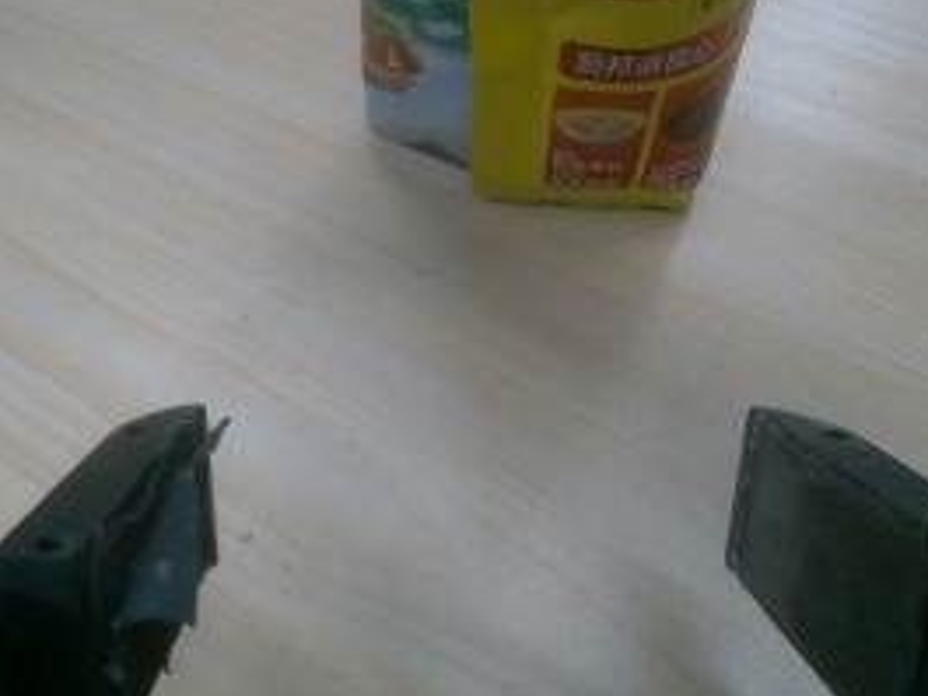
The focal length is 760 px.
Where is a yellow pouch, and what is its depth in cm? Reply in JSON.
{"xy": [569, 85], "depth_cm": 12.8}
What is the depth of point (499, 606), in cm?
12.0
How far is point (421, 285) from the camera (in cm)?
15.4
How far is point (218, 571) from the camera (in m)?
0.127
